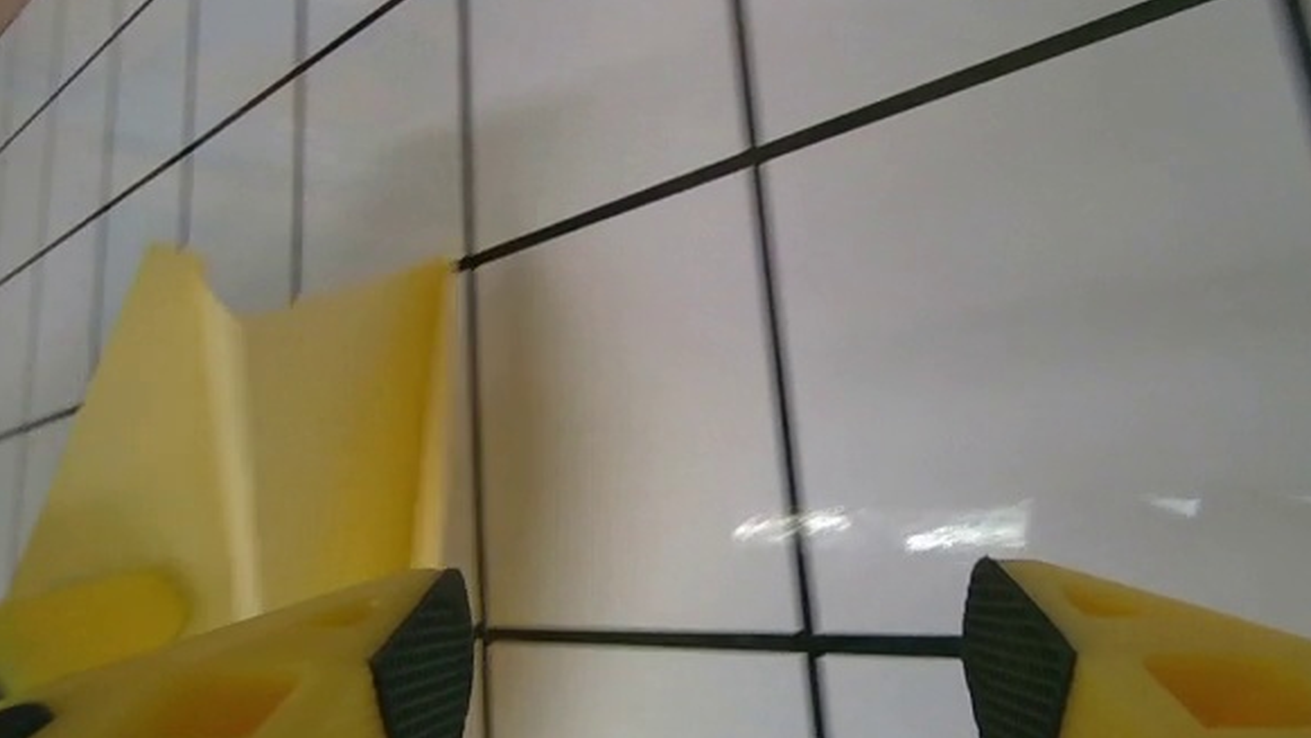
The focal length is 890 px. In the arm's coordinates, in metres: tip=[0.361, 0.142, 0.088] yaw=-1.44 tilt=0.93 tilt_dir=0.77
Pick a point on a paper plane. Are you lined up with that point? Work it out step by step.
Paper plane: pixel (269, 409)
Where the gripper would land if lowered vertically: (1001, 563)
Offset right in the picture: about -0.148 m
Offset up in the picture: about 0.033 m
Picture right, in the arm's axes = (cos(yaw), sin(yaw)) = (cos(-1.44), sin(-1.44)) = (0.130, -0.991)
Picture up, in the arm's axes = (-sin(yaw), cos(yaw)) = (0.991, 0.130)
Move = offset right * picture right + offset up * picture up = -0.148 * (0.130, -0.991) + 0.033 * (0.991, 0.130) = (0.013, 0.151) m
New position = tip + move = (0.361, 0.142) + (0.013, 0.151) = (0.374, 0.293) m
Distance to move = sqrt(0.013^2 + 0.151^2) = 0.152 m
Lined up (within 0.02 m)? 0.152 >= 0.02, so no
